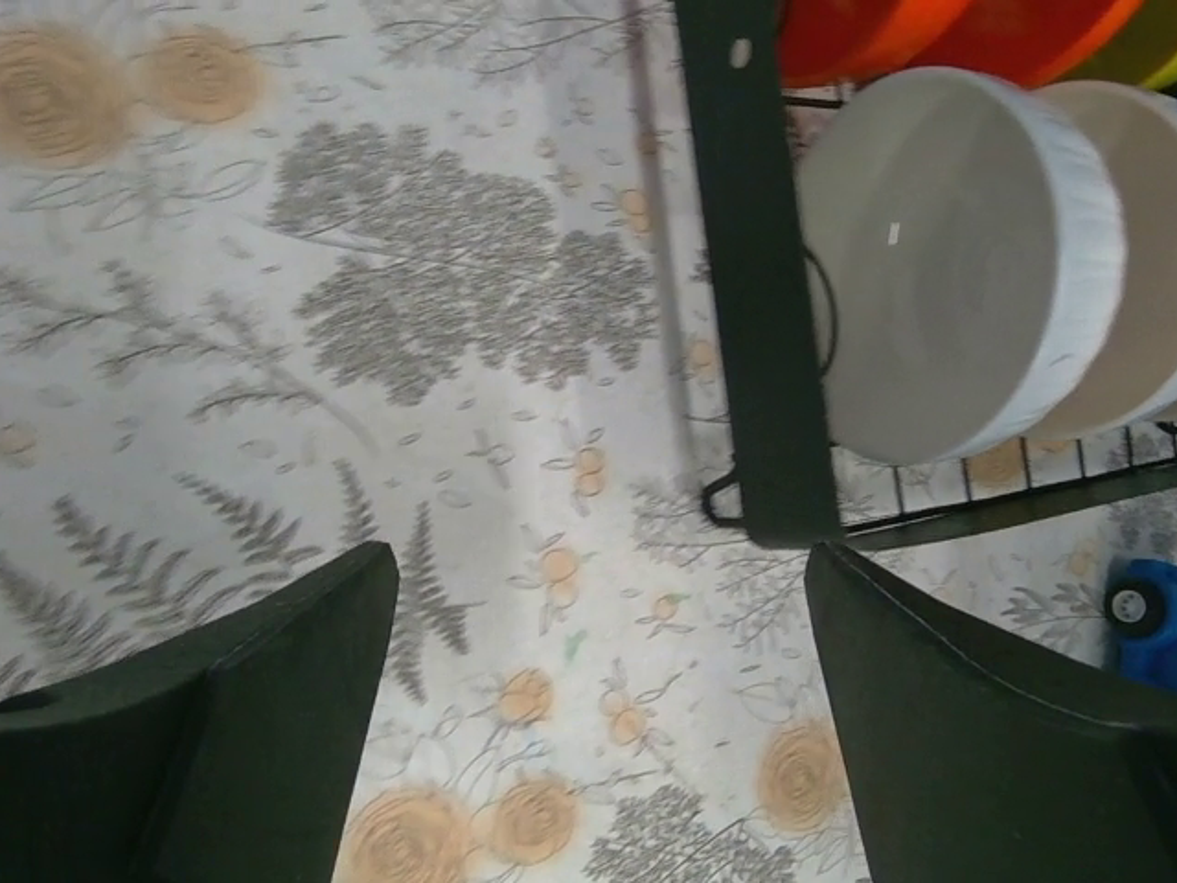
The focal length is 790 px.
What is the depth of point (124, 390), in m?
0.216
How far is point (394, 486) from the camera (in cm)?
24.4
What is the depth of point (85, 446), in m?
0.211
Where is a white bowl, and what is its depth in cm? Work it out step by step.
Pixel: (960, 210)
Endpoints: (941, 69), (992, 446)
Size in the image = √((992 − 941)² + (446 − 69)²) = 380 px
True size ≈ 10.6 cm
Distance from the camera = focal length × true size ÷ size in the image = 790 × 10.6 ÷ 380 = 22.0 cm
